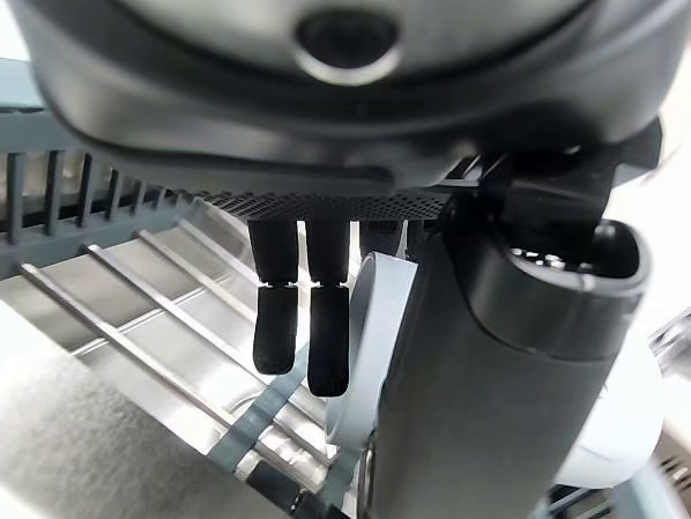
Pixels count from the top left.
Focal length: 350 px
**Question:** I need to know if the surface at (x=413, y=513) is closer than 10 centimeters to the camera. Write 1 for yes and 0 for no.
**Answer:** 1

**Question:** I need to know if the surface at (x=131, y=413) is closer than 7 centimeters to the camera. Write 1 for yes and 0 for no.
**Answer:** 0

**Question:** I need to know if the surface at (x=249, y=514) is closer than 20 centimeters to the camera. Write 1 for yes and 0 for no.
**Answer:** 1

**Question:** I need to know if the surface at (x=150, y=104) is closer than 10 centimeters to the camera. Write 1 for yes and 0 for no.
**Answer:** 1

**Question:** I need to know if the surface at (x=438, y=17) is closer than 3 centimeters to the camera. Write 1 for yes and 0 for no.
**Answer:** 0

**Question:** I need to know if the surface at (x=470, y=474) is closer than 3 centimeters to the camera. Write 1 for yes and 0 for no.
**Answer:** 0

